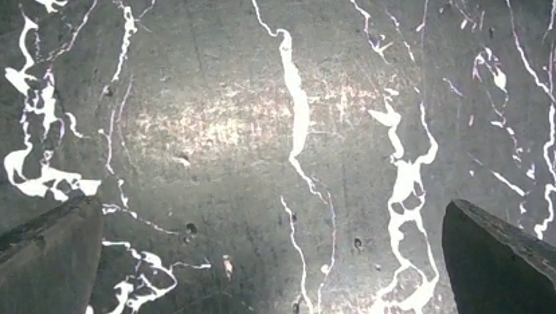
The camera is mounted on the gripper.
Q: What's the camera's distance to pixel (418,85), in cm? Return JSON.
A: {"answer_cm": 23.7}
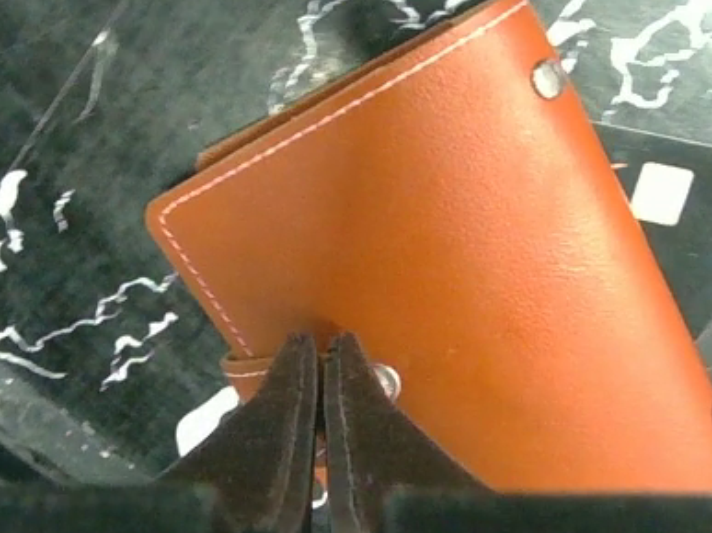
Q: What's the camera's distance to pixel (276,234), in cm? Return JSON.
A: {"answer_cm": 14.8}
